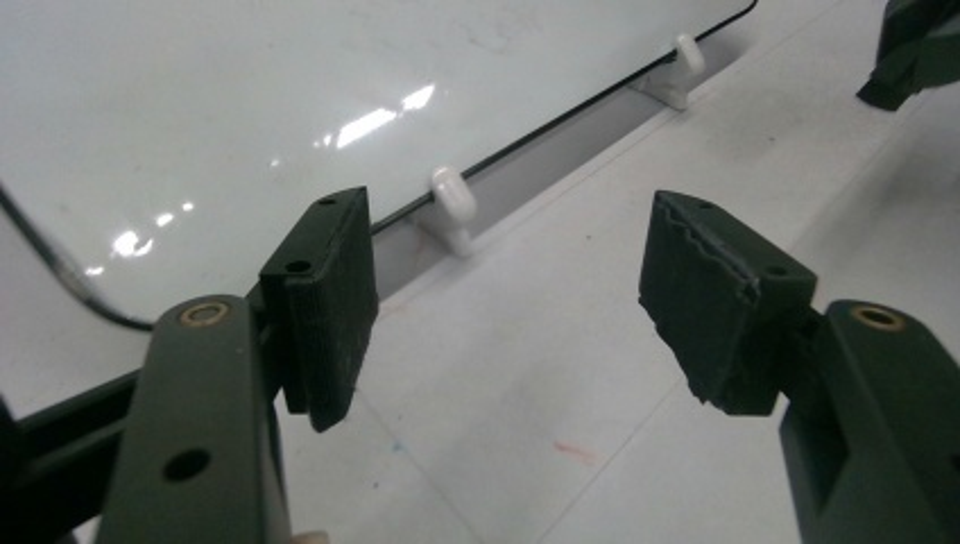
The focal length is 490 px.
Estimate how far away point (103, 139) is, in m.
0.137
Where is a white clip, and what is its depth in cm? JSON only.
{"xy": [664, 85], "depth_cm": 28.1}
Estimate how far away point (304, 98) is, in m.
0.165
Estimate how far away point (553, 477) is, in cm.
15.6
